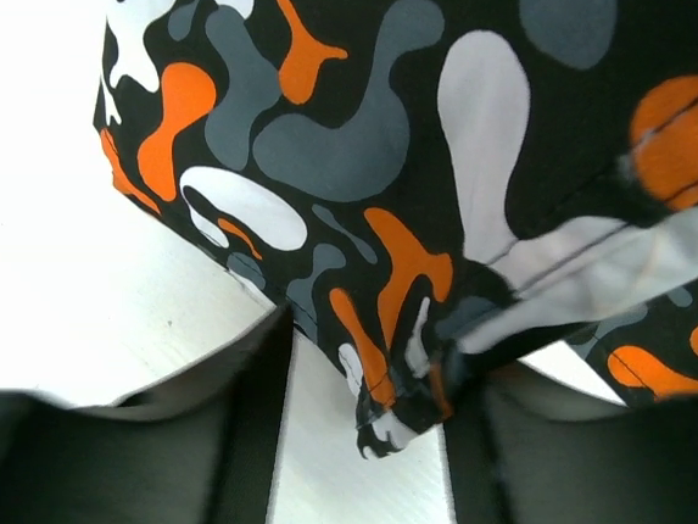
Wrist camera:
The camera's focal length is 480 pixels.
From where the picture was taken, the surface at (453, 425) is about 10.8 cm away.
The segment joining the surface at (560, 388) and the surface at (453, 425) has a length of 3.3 cm.
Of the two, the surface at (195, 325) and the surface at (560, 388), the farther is the surface at (195, 325).
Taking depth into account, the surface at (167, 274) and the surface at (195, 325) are 2.6 cm apart.
